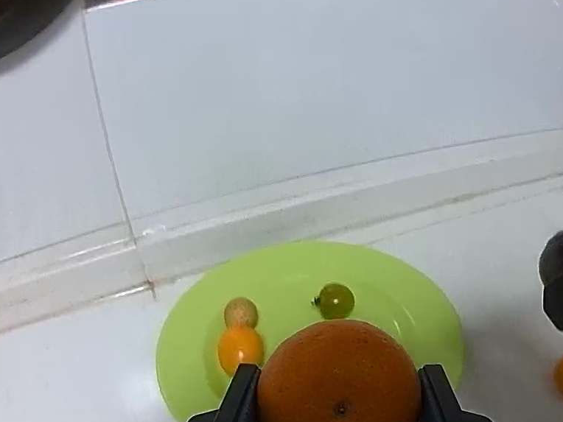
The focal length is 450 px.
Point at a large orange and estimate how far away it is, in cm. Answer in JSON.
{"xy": [337, 390], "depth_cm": 9.6}
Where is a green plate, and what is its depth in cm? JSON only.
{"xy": [284, 277], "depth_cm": 37.8}
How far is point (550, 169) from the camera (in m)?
0.54
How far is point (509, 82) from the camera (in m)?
0.46
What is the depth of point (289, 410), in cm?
9.6
